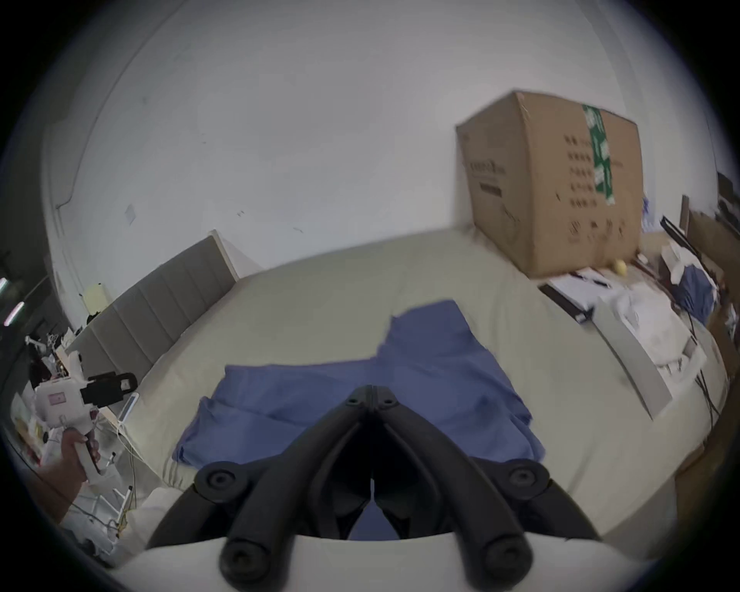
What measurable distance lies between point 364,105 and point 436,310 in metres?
0.984

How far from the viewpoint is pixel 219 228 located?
3.856 feet

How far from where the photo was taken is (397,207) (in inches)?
40.76

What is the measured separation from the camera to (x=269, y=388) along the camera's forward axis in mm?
417

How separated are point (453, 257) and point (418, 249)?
0.173 metres

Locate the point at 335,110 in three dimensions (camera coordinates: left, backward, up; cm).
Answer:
(16.4, -79.2, 89.1)

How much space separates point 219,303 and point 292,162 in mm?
856

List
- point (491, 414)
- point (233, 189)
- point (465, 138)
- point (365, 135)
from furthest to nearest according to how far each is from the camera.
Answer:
point (233, 189)
point (365, 135)
point (465, 138)
point (491, 414)

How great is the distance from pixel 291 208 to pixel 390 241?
56.8 centimetres

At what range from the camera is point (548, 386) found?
262 mm

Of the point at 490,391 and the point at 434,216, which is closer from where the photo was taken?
the point at 490,391

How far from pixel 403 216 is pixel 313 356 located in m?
0.848

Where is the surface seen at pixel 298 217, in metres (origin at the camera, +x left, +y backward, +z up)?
(0.392, -1.111, 0.435)

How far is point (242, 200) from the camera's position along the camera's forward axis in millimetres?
1072

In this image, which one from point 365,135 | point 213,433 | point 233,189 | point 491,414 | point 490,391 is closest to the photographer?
point 491,414

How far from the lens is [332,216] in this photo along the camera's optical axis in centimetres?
109.3

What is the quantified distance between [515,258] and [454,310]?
0.332 metres

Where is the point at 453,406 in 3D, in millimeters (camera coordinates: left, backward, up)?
(-127, -291, -167)

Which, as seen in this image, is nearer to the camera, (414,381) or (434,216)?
(414,381)

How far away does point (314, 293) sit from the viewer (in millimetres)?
773

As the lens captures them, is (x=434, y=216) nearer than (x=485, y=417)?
No

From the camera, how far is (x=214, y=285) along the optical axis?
1125mm

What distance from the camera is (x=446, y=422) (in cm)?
27.1
